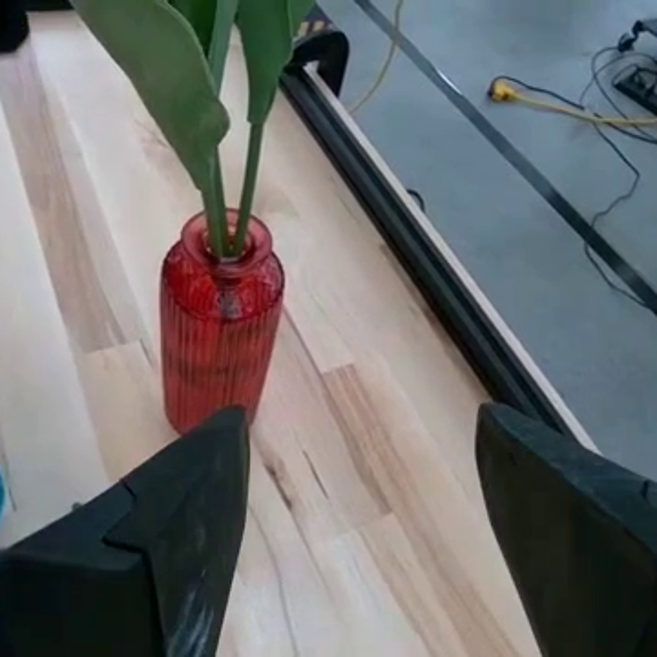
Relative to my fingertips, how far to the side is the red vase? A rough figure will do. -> left: 47mm
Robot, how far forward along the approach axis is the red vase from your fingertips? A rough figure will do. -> about 134mm
